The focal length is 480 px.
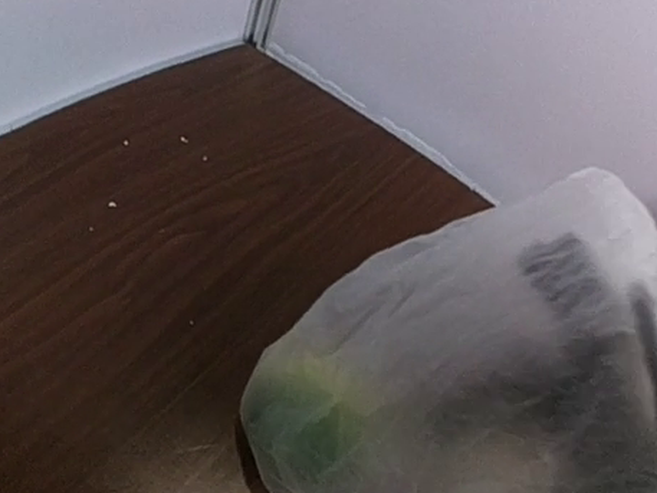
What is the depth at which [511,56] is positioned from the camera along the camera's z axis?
1.643ft

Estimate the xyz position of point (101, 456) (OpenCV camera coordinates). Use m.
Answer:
(-0.143, 0.125, 0.258)

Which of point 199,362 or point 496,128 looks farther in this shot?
point 496,128

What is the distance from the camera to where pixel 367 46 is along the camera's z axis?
609 mm

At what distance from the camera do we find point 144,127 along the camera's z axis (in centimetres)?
46.9

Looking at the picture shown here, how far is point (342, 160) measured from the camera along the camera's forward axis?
515 millimetres

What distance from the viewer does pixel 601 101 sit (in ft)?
1.507

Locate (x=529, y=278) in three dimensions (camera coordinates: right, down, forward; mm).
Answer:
(70, 10, 158)

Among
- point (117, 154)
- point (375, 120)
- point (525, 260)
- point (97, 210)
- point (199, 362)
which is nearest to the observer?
point (525, 260)

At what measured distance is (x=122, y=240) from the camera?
370mm

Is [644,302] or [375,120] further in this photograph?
[375,120]

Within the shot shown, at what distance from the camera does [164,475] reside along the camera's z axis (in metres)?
0.263

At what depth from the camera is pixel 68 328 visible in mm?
307

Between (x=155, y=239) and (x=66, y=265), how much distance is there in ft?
0.251

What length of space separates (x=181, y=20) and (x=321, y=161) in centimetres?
27.8

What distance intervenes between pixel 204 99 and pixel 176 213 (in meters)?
0.186

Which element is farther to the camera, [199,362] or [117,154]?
[117,154]

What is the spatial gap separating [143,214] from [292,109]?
0.240 m

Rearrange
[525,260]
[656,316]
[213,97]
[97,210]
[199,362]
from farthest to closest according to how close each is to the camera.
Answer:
1. [213,97]
2. [97,210]
3. [199,362]
4. [525,260]
5. [656,316]

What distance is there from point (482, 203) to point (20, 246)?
0.472 metres

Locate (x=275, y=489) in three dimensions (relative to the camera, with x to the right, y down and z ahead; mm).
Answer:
(-32, 136, 249)

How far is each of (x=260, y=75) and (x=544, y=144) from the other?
1.184ft

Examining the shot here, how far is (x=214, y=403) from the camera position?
0.304 metres
